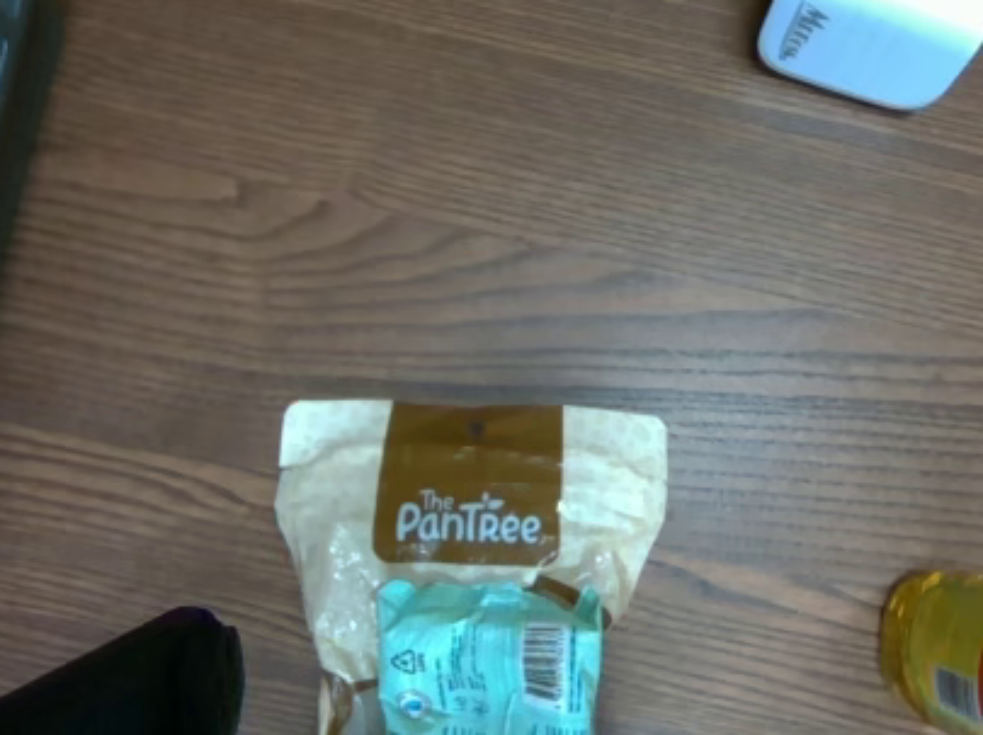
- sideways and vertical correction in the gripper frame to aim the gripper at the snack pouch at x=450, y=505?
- The gripper should go 60mm to the left and 102mm down.
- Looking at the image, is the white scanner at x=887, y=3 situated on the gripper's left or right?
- Should be right.
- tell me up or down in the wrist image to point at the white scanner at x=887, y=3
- Up, in its own frame.
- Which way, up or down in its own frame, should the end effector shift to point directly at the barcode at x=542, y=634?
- In the gripper's frame, pointing straight at the barcode at x=542, y=634 requires the gripper to move down.
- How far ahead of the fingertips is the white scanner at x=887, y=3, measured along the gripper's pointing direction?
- 285mm along the approach axis.
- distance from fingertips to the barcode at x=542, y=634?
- It's 186mm.
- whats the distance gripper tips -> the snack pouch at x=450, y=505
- I'd put it at 211mm.
